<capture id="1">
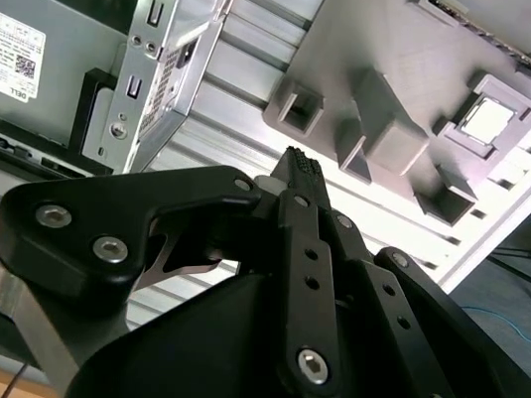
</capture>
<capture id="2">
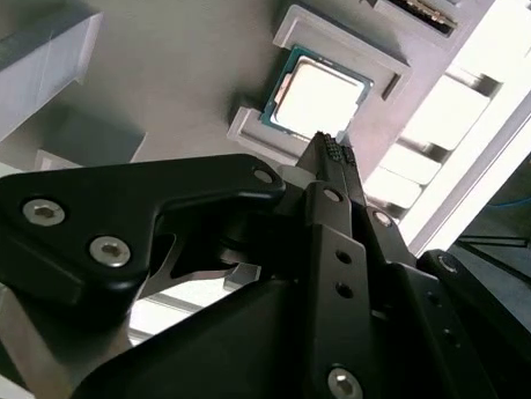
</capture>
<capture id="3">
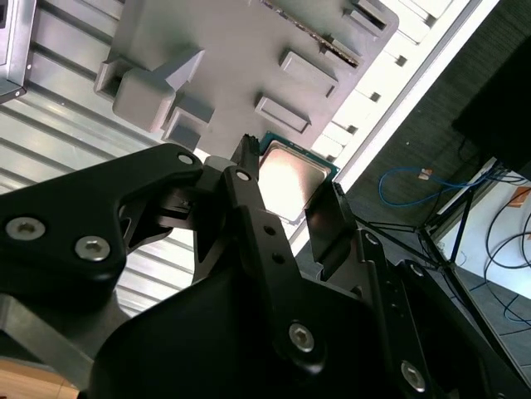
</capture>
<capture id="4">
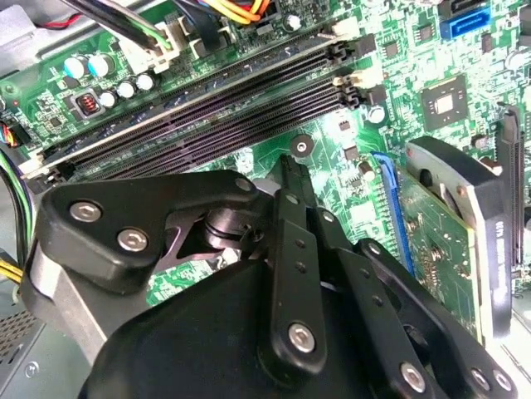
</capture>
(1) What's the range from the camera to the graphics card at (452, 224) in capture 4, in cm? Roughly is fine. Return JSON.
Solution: {"result_cm": 11}
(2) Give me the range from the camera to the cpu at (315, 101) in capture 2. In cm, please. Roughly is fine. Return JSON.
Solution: {"result_cm": 19}
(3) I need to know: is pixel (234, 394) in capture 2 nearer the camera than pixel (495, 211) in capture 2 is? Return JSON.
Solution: {"result": true}
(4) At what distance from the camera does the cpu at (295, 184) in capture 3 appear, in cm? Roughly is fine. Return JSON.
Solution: {"result_cm": 15}
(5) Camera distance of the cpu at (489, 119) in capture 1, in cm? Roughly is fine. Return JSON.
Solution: {"result_cm": 34}
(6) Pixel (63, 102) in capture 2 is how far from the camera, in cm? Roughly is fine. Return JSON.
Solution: {"result_cm": 21}
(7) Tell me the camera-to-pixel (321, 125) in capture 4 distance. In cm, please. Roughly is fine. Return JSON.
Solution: {"result_cm": 16}
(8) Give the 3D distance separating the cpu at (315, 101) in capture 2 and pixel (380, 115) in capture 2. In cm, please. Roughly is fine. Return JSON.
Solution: {"result_cm": 4}
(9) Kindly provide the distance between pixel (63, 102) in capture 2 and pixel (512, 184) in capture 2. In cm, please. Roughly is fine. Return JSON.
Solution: {"result_cm": 126}
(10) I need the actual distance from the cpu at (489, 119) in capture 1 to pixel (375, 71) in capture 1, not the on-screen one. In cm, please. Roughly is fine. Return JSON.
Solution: {"result_cm": 11}
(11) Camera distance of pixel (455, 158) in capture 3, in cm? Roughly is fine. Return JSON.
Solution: {"result_cm": 128}
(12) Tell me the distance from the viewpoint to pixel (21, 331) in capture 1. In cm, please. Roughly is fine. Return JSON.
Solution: {"result_cm": 8}
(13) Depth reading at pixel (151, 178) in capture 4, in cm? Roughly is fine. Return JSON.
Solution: {"result_cm": 9}
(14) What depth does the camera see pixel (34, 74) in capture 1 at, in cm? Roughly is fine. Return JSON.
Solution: {"result_cm": 21}
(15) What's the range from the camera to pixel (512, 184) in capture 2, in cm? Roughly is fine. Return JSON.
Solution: {"result_cm": 121}
